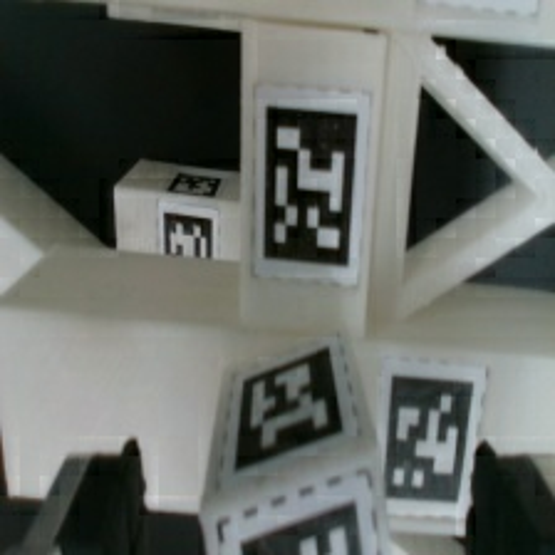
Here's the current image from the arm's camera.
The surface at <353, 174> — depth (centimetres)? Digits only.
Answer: 8.8
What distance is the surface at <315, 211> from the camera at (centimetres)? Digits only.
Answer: 9.0
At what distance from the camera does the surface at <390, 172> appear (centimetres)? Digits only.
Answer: 9.4
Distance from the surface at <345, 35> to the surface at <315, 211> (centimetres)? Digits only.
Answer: 2.2
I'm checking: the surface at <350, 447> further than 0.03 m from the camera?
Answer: Yes.
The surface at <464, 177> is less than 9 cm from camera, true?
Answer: No.
